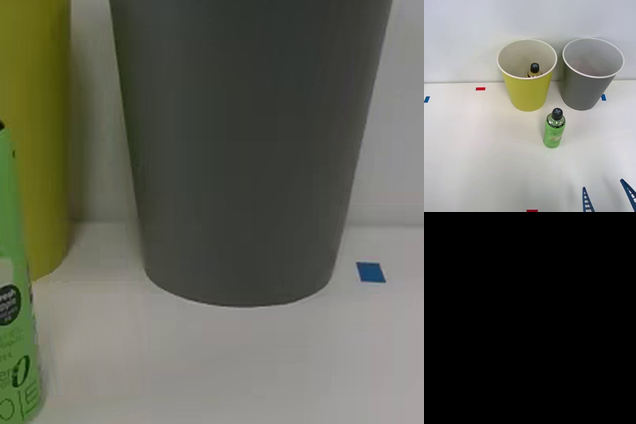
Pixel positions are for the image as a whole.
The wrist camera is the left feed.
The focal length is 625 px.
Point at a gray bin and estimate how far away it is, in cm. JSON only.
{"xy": [249, 127], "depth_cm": 40.1}
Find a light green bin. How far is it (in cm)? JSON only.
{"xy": [43, 104], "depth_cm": 46.3}
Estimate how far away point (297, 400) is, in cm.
36.5
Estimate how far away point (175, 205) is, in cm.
44.9
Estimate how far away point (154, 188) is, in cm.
45.5
